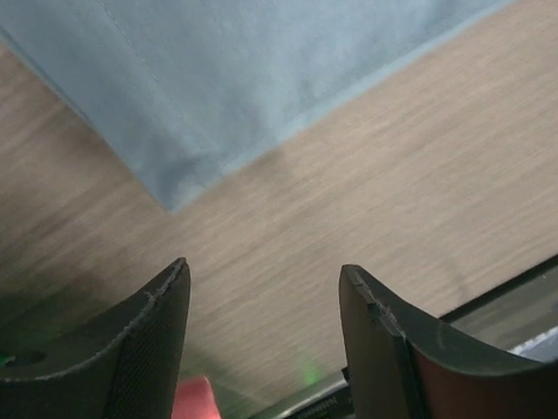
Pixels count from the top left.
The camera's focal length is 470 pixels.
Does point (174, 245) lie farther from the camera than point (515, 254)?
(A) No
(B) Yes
(A)
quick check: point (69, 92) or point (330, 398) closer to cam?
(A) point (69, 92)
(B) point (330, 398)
(A)
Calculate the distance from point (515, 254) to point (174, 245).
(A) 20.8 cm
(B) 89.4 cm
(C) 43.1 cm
(A)
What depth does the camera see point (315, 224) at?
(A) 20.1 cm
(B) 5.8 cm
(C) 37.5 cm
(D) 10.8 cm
(A)
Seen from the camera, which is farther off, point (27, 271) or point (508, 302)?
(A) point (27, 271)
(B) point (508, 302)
(B)
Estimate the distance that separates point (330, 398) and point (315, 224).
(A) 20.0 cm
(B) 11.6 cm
(A)
